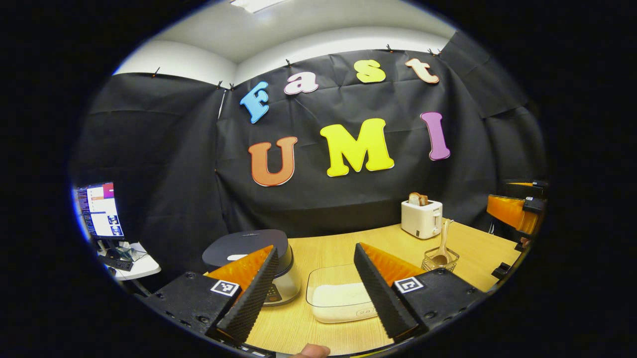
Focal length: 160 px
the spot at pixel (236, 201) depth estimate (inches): 36
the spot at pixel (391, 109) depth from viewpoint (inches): 26
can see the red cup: 0
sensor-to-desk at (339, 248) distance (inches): 24
